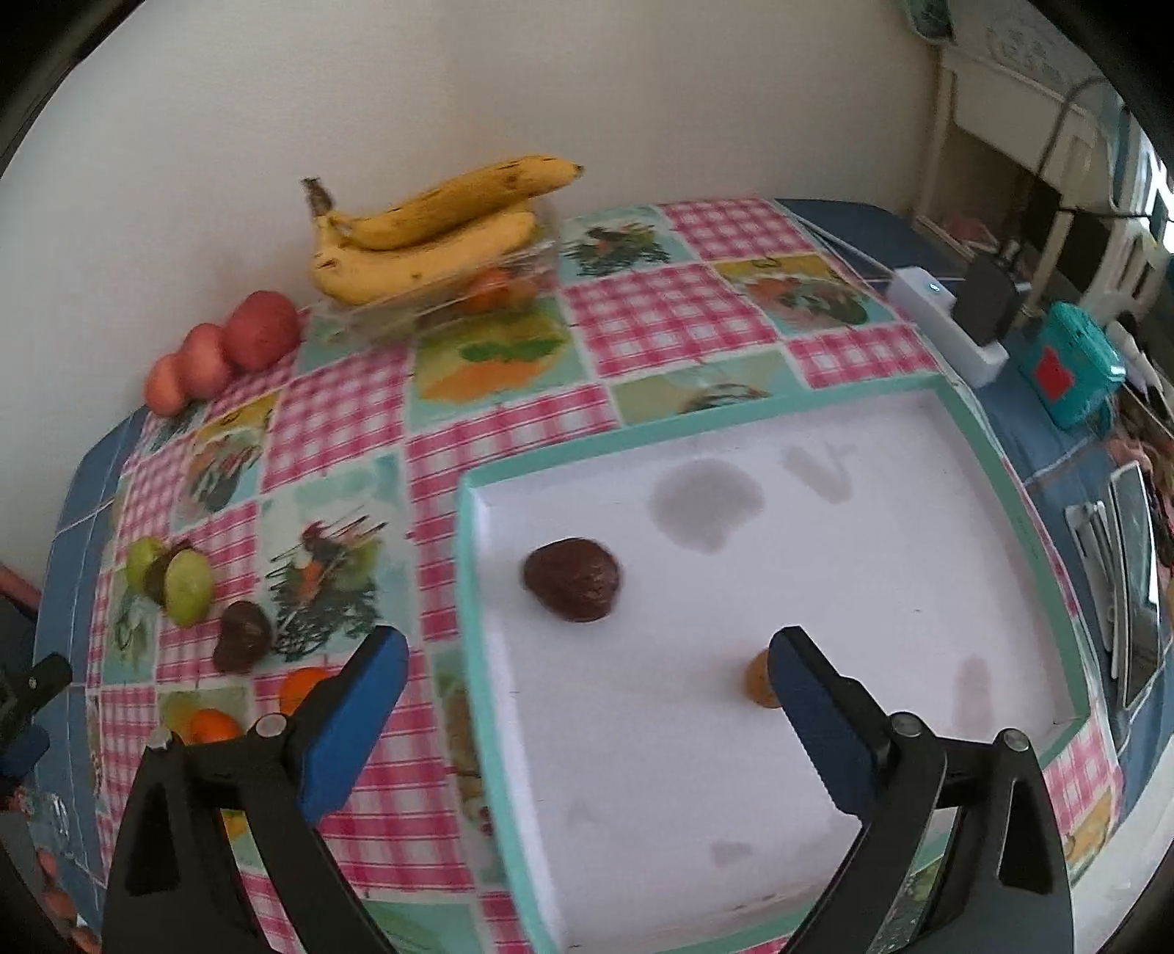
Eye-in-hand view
Checking the small tan fruit at pixel (756, 679) against the power strip, the one with less depth is the small tan fruit.
In camera coordinates, the whole white tray has a depth of 22.6 centimeters.
To grasp the dark brown fruit at pixel (571, 579), the gripper must open about 4.0 centimeters.
The dark brown fruit at pixel (571, 579) is at a depth of 18.2 centimeters.
A straight line from the dark brown fruit at pixel (571, 579) to the whole white tray at pixel (484, 514) would be 6.8 centimeters long.
